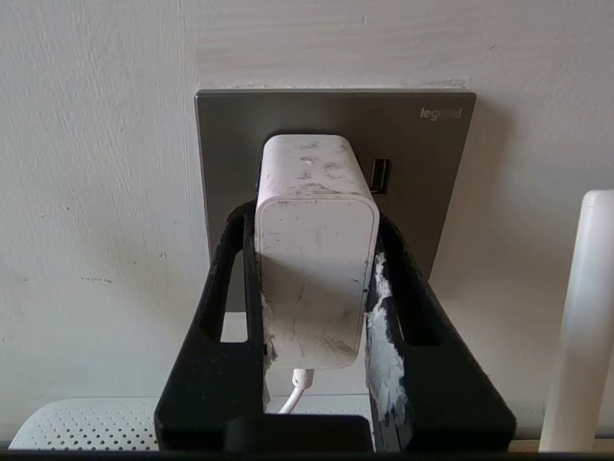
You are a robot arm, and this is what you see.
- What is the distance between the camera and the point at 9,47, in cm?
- 12.9 cm.
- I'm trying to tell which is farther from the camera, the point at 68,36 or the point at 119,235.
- It's the point at 119,235.
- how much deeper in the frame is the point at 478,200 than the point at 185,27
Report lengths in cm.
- Depth difference is 4.2 cm.
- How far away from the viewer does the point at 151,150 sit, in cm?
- 15.1 cm, roughly.
